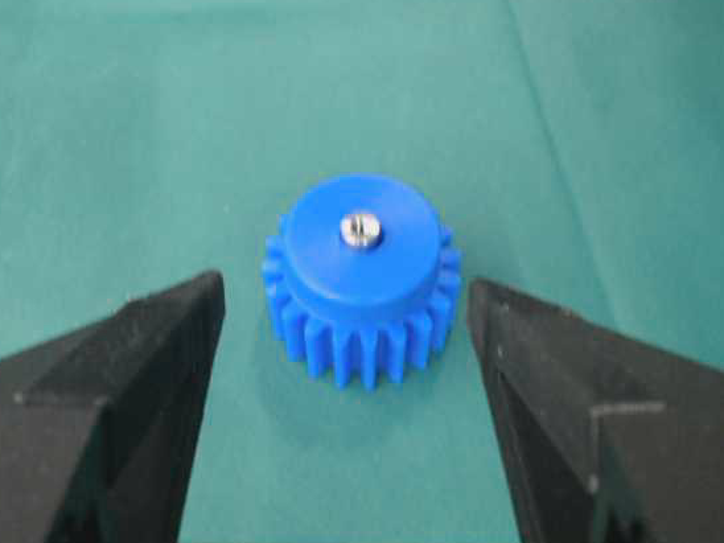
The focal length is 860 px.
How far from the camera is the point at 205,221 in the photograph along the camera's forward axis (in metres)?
0.320

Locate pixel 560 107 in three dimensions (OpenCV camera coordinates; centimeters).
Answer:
(8.1, -6.7, 35.1)

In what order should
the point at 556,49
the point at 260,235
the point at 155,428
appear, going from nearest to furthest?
1. the point at 155,428
2. the point at 260,235
3. the point at 556,49

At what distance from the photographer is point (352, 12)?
382mm

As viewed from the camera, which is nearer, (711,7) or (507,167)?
(507,167)

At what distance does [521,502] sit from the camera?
12.8cm

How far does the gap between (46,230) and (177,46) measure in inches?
4.10

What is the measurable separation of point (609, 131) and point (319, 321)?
0.156 metres

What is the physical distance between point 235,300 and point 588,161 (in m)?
0.147

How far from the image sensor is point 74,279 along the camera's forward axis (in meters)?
0.306

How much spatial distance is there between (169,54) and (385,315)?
0.179m

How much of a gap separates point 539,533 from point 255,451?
15.8cm

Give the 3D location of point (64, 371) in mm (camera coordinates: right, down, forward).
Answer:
(-36, 12, 104)

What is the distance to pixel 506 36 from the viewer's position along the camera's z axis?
37.4cm

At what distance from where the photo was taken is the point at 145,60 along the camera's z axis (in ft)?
1.200

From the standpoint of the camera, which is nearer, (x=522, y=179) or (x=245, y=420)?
(x=245, y=420)

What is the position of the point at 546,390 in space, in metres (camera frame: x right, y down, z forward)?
(0.025, 0.016, 0.117)

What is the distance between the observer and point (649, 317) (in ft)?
0.975

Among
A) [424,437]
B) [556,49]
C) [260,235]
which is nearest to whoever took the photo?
[424,437]

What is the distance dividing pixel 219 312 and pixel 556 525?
68 millimetres

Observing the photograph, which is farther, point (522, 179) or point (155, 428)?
point (522, 179)

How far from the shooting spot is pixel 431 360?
0.288 metres

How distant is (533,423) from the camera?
0.435 feet
